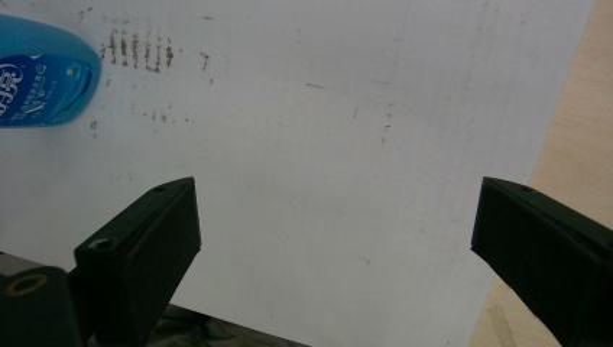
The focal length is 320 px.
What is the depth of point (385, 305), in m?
0.279
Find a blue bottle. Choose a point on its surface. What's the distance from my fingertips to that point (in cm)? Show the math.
Where the fingertips would meet: pixel (330, 191), depth ≈ 11.2 cm
Blue bottle: pixel (49, 62), depth ≈ 23.6 cm
Ahead = object depth - fingertip depth = 23.6 - 11.2 = 12.4 cm
Right of the fingertips ≈ -20.3 cm
Down from the fingertips ≈ -9.0 cm
Distance = √(ahead² + right² + down²) = √(12.4² + (-20.3)² + (-9.0)²) = 25.4 cm
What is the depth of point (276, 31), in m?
0.254
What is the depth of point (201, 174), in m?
0.287
